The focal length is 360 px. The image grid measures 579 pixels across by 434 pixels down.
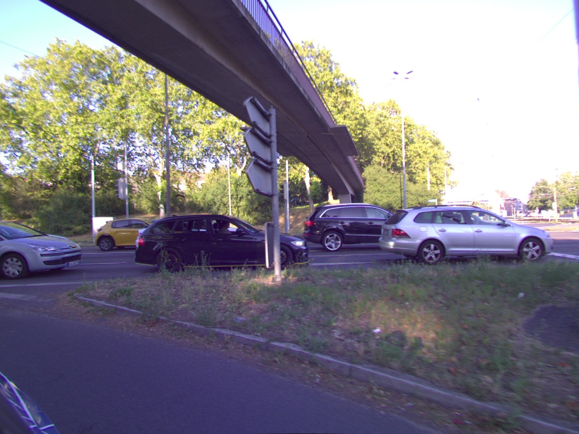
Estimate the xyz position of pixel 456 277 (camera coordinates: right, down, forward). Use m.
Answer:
(2.98, 1.05, 6.29)

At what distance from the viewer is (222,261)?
9.06 meters

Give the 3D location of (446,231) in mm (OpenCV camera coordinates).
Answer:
(3958, 356, 8937)

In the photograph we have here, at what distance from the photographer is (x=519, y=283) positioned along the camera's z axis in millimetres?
5751

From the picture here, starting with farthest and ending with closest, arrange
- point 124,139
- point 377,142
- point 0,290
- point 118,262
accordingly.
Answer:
point 377,142 → point 124,139 → point 118,262 → point 0,290

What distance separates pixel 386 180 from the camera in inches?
1925

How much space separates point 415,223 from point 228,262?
4.81 m

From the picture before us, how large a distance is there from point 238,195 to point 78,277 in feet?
119

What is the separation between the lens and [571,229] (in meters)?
22.9

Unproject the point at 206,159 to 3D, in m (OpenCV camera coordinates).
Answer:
(-11.27, -7.67, 49.97)

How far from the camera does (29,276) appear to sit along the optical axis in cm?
936

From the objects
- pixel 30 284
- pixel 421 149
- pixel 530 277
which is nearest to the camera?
pixel 530 277

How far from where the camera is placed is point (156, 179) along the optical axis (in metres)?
53.1

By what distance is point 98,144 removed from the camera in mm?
48164

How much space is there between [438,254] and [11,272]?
34.3ft

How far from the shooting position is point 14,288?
764 centimetres

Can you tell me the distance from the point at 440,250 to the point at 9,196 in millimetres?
59410

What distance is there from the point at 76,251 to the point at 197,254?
3.72 meters

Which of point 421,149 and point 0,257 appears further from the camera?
point 421,149

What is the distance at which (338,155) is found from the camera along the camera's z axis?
2907cm

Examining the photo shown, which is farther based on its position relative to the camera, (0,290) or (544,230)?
(544,230)

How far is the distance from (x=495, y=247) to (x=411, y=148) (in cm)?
4991
